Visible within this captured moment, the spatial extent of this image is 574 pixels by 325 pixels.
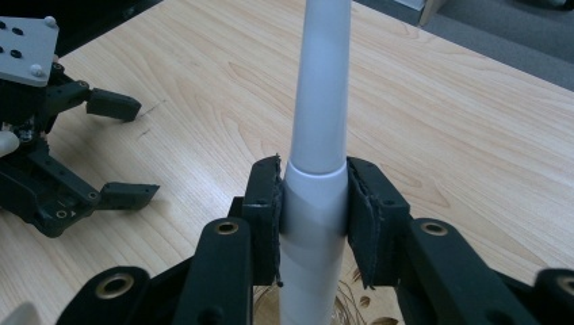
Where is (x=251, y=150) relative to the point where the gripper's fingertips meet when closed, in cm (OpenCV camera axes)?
(-4.0, -1.6, 14.9)

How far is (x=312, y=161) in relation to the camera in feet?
0.28

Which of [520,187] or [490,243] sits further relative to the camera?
[520,187]

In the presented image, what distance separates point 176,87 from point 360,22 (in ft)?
0.74

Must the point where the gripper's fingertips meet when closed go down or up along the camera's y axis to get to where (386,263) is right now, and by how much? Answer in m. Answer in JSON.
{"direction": "down", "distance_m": 0.020}

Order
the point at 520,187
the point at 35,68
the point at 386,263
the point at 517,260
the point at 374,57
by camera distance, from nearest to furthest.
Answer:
the point at 386,263
the point at 35,68
the point at 517,260
the point at 520,187
the point at 374,57

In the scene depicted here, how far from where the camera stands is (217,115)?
0.28 m

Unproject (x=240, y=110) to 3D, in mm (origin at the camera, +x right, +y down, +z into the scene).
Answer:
(-45, -50, 286)

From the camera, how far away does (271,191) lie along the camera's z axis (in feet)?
0.27

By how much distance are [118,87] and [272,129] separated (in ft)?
0.58

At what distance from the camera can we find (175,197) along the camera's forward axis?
0.790ft

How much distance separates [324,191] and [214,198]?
169mm

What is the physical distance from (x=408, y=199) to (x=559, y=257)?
0.11 meters

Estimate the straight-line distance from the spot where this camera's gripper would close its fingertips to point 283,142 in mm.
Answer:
154

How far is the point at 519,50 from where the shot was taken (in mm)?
1153

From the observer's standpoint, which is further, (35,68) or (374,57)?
(374,57)

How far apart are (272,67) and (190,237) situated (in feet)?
0.64

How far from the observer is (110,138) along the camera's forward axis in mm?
274

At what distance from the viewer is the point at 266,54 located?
326mm

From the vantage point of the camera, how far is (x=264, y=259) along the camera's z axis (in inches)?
3.05

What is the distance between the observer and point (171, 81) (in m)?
0.31

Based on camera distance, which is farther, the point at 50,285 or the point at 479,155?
the point at 479,155

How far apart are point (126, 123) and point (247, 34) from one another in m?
0.17

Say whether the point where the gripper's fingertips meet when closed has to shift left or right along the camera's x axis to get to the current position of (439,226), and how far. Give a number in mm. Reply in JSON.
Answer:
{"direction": "right", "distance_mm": 28}

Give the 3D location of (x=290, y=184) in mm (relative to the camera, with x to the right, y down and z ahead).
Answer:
(1, 7, 88)

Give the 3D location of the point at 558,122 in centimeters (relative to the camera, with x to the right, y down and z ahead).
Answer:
(24.8, -3.6, 26.6)

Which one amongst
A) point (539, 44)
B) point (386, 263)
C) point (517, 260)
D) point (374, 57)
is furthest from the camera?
point (539, 44)
